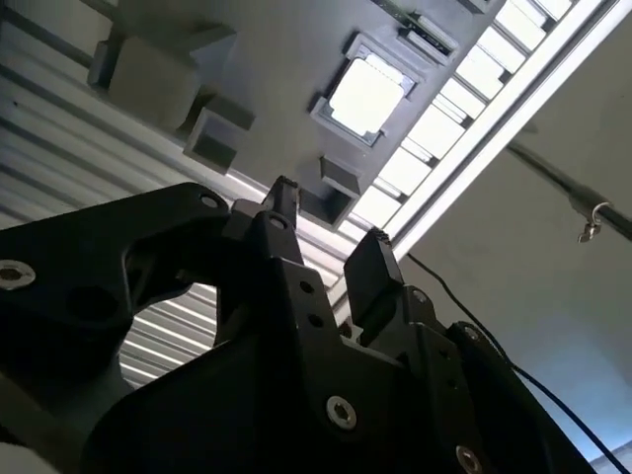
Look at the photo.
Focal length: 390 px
Between the cpu near 366,97 and the surface at 421,221, which is nearer the lens?
=> Of the surface at 421,221 and the cpu near 366,97, the one in front from the camera's view is the cpu near 366,97.
Taking depth into account, what's the distance between the cpu near 366,97 and the surface at 623,277 (cm)?
=> The Euclidean distance from the cpu near 366,97 to the surface at 623,277 measures 163.1 cm.
between the surface at 223,317 and the surface at 623,277 which is further from camera
=> Out of the surface at 223,317 and the surface at 623,277, the one further from the camera is the surface at 623,277.
Tell me the distance from the viewpoint to the surface at 377,270. [cm]
=> Along the camera's viewing axis, the surface at 377,270 is 13.3 cm out.
depth check: the surface at 623,204 vs the surface at 36,40, which is farther
=> Comparing how far the surface at 623,204 and the surface at 36,40 are from the camera, the farther is the surface at 623,204.
